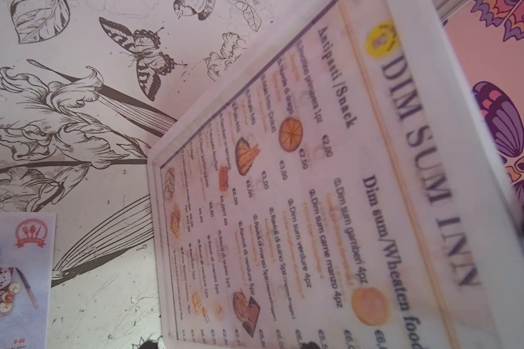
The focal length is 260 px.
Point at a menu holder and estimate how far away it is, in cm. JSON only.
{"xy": [337, 214], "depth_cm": 11.4}
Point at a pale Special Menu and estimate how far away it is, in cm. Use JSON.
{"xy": [316, 238], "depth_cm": 12.1}
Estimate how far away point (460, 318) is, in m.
0.083
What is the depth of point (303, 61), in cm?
12.5
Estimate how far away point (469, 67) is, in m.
0.533
